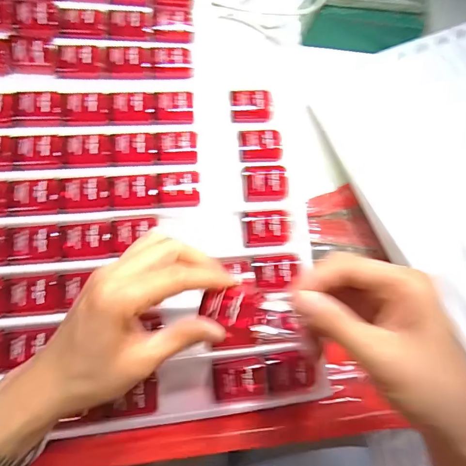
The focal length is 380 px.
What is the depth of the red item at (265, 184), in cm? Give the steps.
Edges: (242, 184), (288, 184)
Actual size ≈ 4.2 cm
Size in the image = 288 - 242 = 46 px
Depth = focal length * actual size / size in the image = 380 * 4.2 / 46 = 34.7 cm
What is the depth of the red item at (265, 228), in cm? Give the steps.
Edges: (242, 228), (290, 228)
Actual size ≈ 4.4 cm
Size in the image = 290 - 242 = 48 px
Depth = focal length * actual size / size in the image = 380 * 4.4 / 48 = 34.8 cm
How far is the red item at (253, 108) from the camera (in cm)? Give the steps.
Edges: (230, 105), (272, 105)
Actual size ≈ 4.1 cm
Size in the image = 272 - 230 = 42 px
Depth = focal length * actual size / size in the image = 380 * 4.1 / 42 = 37.1 cm
